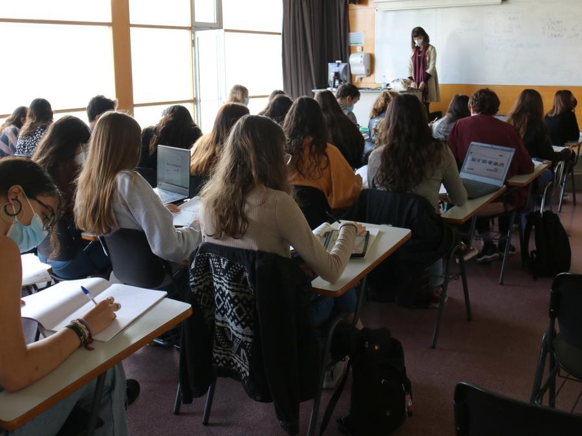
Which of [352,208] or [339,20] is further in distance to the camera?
[339,20]

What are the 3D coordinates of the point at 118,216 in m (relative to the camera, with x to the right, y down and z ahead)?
(-0.73, -0.01, 2.55)

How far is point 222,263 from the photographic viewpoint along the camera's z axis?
79.8 inches

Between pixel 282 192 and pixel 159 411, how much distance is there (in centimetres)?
116

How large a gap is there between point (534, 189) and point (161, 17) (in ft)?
15.8

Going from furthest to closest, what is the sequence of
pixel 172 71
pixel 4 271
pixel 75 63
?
pixel 172 71
pixel 75 63
pixel 4 271

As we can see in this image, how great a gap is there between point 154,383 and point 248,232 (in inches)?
45.7

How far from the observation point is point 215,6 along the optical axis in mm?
7870

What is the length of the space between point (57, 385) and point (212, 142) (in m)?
2.37

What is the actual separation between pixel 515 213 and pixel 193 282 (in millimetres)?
2745

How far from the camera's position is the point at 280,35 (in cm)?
891

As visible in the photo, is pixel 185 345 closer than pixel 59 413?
No

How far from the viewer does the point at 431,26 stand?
28.0 ft

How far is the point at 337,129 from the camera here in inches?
175

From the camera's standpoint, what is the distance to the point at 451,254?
3.16 metres

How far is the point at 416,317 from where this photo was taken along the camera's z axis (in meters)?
3.48

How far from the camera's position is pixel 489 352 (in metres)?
3.06

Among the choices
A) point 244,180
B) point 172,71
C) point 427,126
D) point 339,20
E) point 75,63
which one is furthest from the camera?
point 339,20

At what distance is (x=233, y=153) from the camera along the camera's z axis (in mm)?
2091

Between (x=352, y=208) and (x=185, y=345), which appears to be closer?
(x=185, y=345)

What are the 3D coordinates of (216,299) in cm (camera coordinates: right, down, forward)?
(-25, 28, 209)

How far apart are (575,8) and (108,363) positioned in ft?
25.1

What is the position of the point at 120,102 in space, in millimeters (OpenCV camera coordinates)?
(-1906, -1295, 6786)
